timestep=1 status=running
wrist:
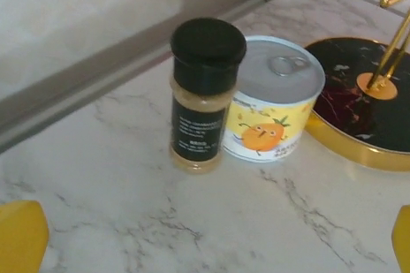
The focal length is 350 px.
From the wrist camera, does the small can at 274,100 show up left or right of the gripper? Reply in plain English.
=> Right, that's it.
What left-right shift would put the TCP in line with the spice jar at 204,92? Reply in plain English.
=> From here, 0.009 meters left.
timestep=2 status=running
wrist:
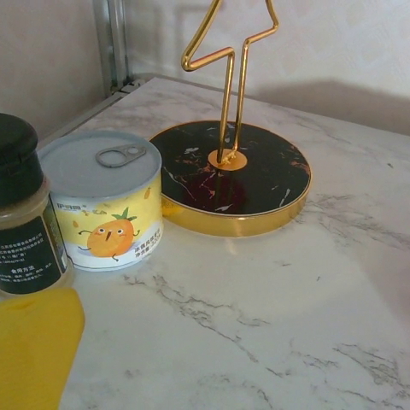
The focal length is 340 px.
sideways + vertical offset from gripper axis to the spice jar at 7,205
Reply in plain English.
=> 0.107 meters left and 0.000 meters up in the tool frame.
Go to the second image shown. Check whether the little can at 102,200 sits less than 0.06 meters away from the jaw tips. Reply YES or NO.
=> NO
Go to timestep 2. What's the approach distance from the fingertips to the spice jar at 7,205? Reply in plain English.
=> 0.056 meters along the approach axis.
